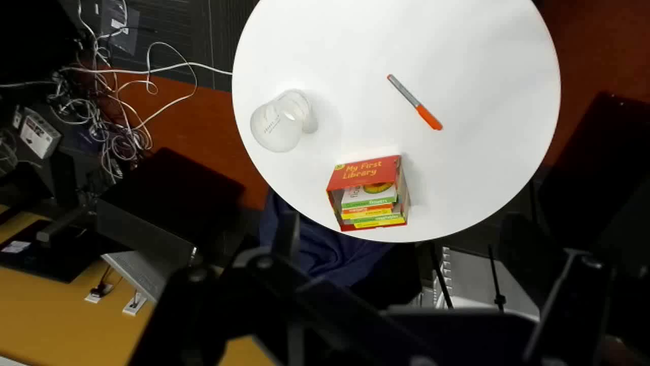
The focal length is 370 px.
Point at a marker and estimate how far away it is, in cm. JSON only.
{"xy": [415, 101], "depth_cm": 67.1}
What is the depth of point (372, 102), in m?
0.693
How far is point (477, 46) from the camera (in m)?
0.601
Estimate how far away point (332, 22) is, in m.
0.627
